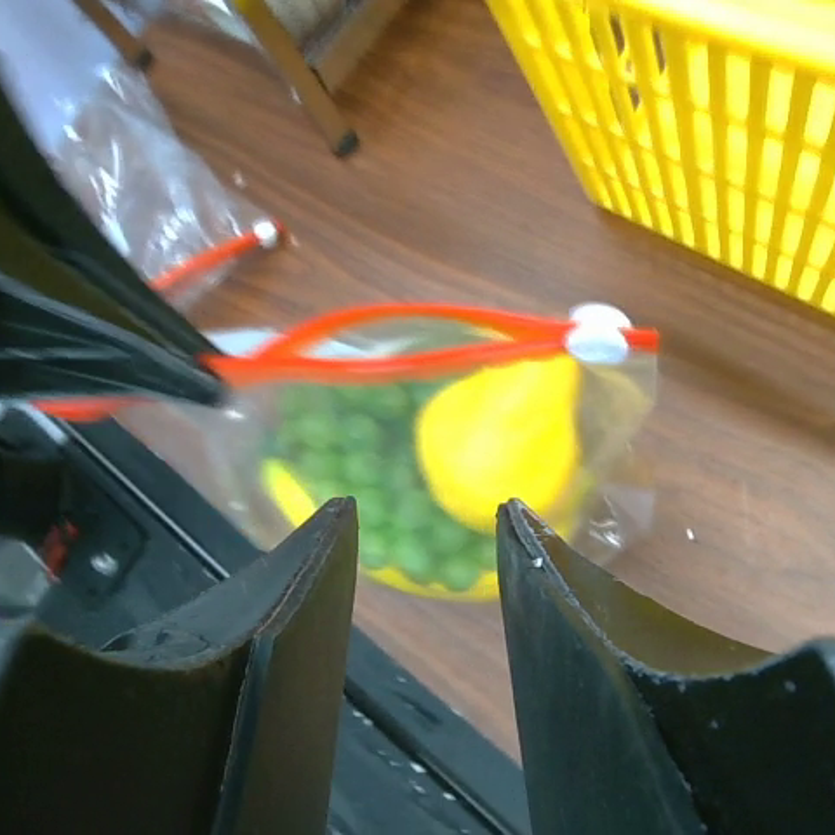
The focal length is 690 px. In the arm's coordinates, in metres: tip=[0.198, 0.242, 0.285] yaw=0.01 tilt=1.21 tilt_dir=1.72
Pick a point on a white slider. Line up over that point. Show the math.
White slider: pixel (599, 331)
Where the gripper would land: (589, 594)
Offset right in the picture ≈ 0.037 m
Offset up in the picture ≈ 0.050 m
Picture right, in the arm's axes = (cos(yaw), sin(yaw)) = (cos(0.01), sin(0.01)) = (1.000, 0.010)
Picture up, in the arm's axes = (-sin(yaw), cos(yaw)) = (-0.010, 1.000)
Move = offset right × picture right + offset up × picture up = 0.037 × (1.000, 0.010) + 0.050 × (-0.010, 1.000) = (0.036, 0.050) m
Goal = tip + move = (0.198, 0.242) + (0.036, 0.050) = (0.234, 0.292) m
Length of the move = √(0.036² + 0.050²) = 0.062 m
Lined up before the move (within 0.02 m)? 0.062 ≥ 0.02, so no
